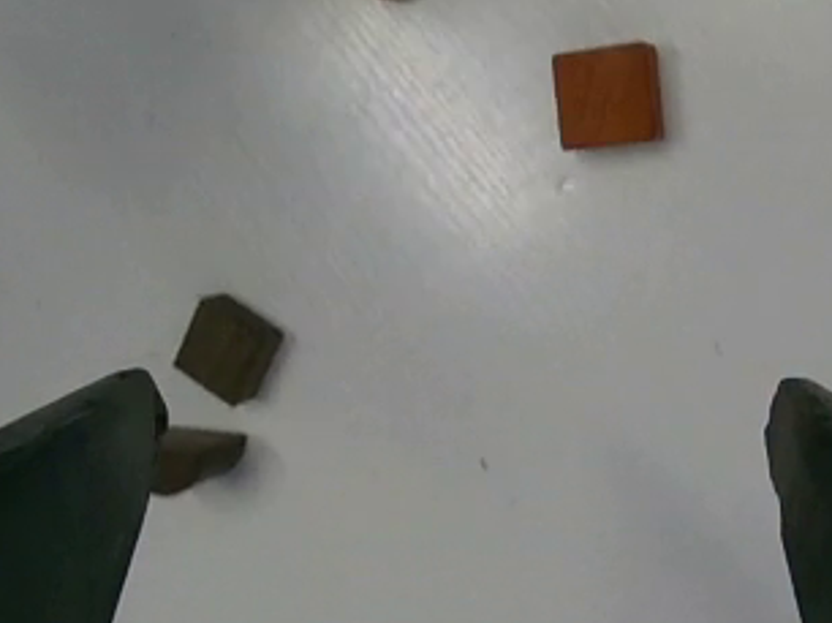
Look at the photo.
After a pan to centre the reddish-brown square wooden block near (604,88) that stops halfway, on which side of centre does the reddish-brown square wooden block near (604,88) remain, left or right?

right

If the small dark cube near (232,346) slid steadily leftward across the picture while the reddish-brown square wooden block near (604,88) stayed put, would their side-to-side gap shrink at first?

no

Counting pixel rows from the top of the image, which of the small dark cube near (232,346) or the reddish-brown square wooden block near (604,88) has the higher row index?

the small dark cube

